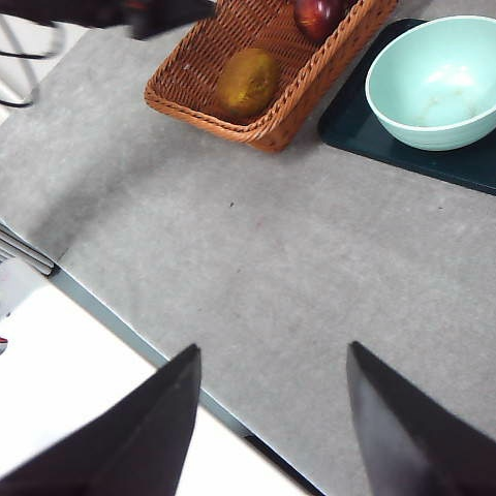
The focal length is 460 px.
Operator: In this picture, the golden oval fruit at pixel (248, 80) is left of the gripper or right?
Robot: left
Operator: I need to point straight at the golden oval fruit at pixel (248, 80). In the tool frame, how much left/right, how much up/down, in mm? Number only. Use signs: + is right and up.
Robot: -23, 59
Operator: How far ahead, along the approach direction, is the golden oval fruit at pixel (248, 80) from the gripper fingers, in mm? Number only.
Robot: 385
